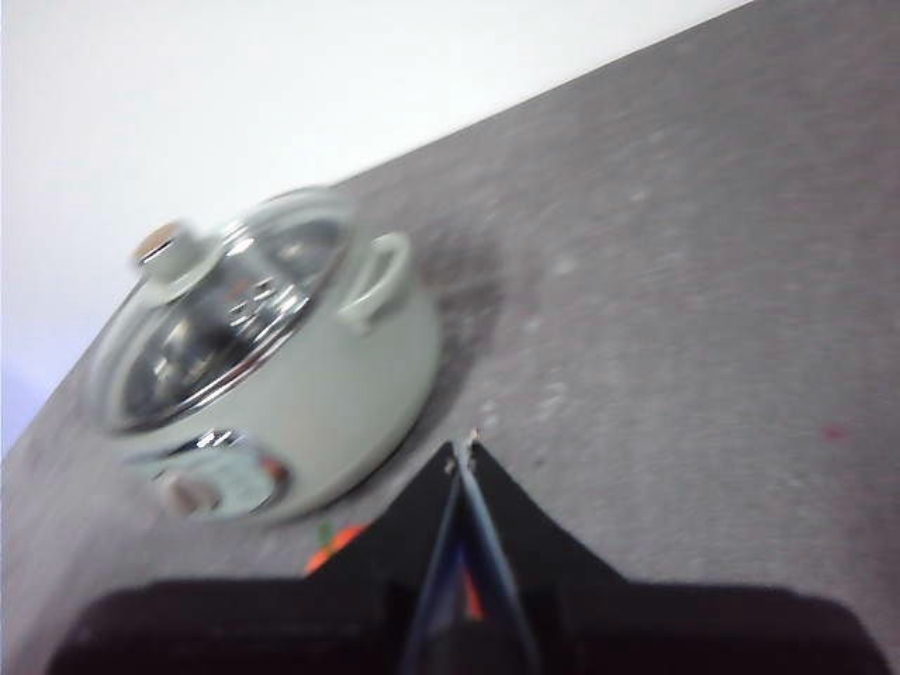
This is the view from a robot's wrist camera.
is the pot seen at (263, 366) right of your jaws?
No.
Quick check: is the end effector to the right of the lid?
Yes.
